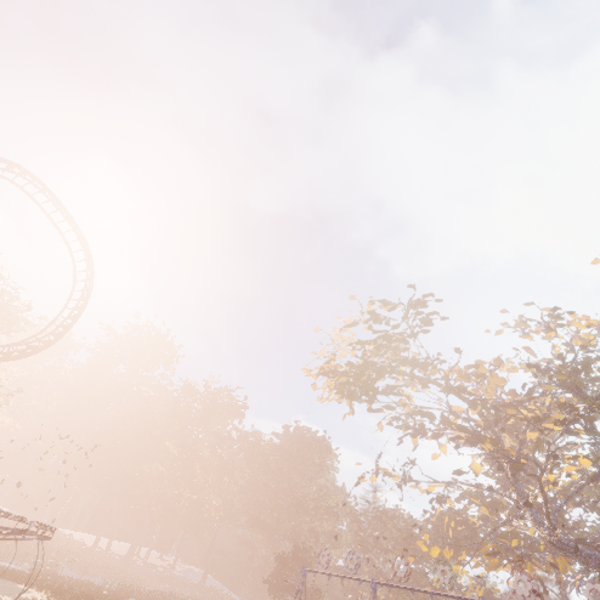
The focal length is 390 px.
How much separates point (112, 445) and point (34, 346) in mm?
54588

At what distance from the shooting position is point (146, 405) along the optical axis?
75717 mm

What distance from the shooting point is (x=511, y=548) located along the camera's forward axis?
31155 mm

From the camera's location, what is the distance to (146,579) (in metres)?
62.3

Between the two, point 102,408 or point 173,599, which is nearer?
point 173,599

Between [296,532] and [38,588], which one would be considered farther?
[296,532]

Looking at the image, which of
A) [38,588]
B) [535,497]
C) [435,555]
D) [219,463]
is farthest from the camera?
[219,463]

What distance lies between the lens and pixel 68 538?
7008 centimetres

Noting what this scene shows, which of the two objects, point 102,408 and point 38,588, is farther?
point 102,408

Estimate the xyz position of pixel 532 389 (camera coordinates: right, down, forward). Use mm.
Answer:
(16879, 6589, 29814)

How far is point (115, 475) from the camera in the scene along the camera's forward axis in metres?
59.4

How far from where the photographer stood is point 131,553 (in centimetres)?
6655

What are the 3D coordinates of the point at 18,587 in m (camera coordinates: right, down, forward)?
(-18.60, 18.97, 24.72)

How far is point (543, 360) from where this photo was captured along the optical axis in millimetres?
30551

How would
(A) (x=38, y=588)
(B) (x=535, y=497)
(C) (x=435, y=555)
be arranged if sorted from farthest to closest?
(C) (x=435, y=555) → (A) (x=38, y=588) → (B) (x=535, y=497)

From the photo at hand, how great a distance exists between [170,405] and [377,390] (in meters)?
55.5

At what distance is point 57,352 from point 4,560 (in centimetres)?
3392

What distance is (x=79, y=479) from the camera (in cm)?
6089

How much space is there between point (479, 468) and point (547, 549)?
13.1 meters

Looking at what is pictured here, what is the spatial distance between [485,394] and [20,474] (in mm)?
70169

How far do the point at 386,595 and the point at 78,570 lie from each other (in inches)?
1635

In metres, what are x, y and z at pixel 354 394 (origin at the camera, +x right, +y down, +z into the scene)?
(4.38, 7.97, 33.19)

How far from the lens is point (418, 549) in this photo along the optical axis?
57480mm
